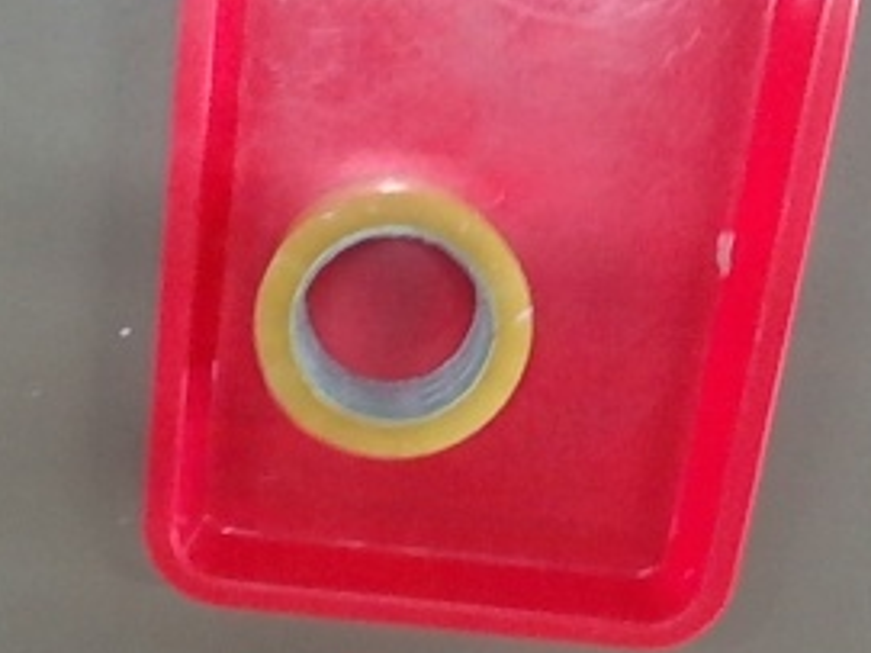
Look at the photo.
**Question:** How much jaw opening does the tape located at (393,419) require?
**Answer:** 11.1 cm.

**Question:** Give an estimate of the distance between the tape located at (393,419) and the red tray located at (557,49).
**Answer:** 16.8 cm.

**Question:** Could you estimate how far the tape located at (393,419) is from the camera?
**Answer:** 51.5 cm.

